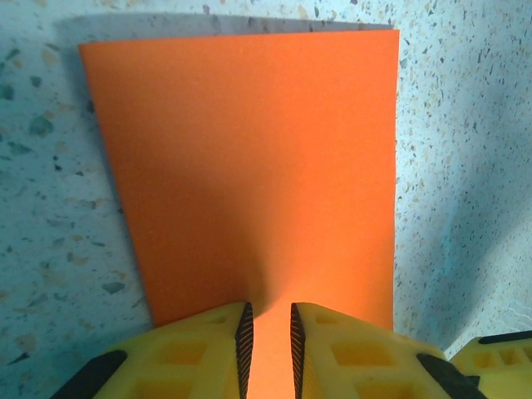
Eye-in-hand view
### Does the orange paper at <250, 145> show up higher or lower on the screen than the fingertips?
Higher.

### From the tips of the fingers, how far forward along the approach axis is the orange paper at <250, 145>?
Approx. 12 millimetres.

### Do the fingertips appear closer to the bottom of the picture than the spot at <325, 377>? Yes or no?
No.

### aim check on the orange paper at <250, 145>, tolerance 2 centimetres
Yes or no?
No.

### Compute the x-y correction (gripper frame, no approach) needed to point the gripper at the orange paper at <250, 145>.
Left by 5 millimetres; up by 48 millimetres.

